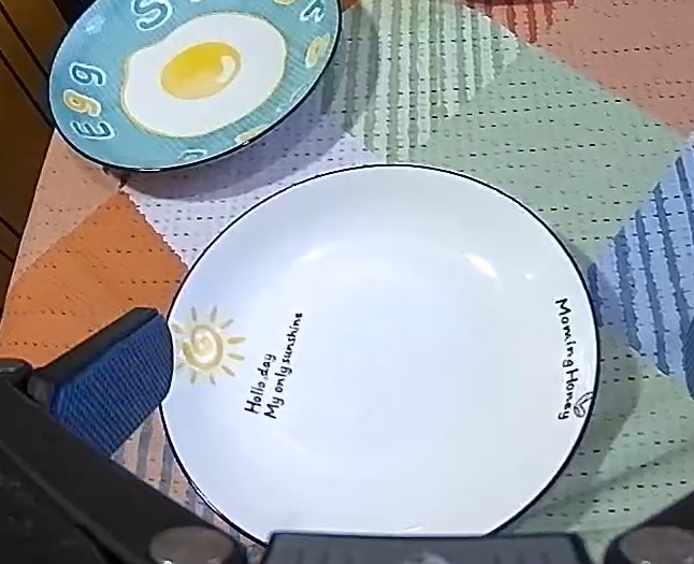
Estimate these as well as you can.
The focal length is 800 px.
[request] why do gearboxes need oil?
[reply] Oil cuts friction and wear between the gear teeth and helps carry heat away.
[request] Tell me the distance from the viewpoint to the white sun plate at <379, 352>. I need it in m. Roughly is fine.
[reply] 0.39 m.
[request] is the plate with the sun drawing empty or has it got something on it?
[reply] empty
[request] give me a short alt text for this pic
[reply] Two decorated plates on a patchwork tablecloth
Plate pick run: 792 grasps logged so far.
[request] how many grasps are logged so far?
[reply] 792 grasps
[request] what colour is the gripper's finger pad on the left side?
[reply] dark blue
